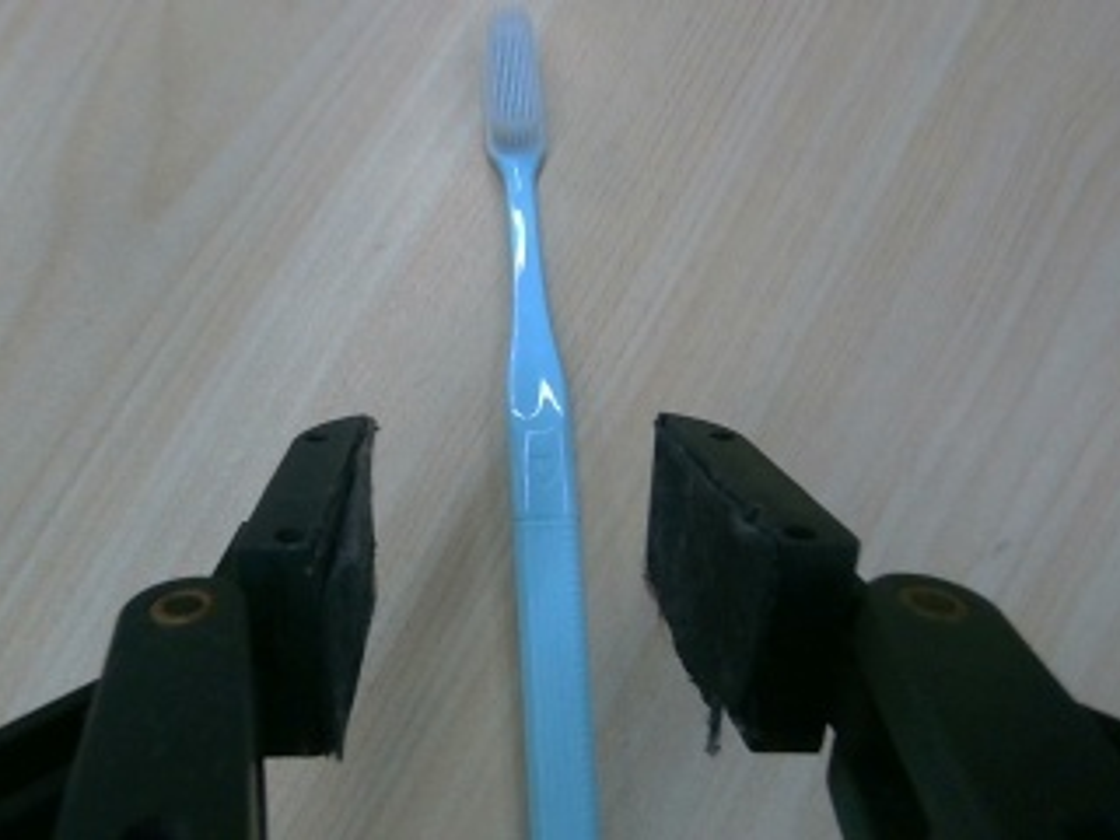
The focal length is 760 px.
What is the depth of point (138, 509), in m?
0.155
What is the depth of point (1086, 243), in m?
0.157
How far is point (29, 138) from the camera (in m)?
0.168
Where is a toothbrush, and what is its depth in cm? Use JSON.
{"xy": [540, 428], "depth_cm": 15.1}
